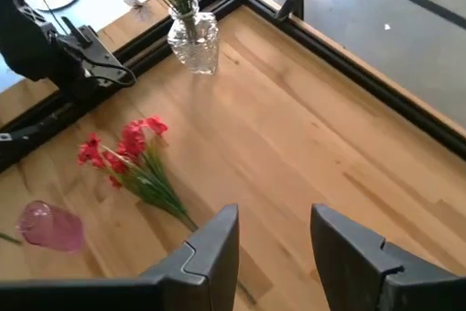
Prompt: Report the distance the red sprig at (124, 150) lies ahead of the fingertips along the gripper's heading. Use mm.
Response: 355 millimetres

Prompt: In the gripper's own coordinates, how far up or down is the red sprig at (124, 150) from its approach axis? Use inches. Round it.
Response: down: 4 inches

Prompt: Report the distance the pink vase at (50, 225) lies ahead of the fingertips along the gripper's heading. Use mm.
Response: 247 millimetres

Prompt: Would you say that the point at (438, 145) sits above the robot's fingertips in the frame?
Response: yes

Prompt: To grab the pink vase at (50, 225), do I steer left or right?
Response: left

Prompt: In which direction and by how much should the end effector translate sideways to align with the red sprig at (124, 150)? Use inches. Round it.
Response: left: 9 inches

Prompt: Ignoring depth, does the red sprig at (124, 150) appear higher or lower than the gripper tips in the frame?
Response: higher

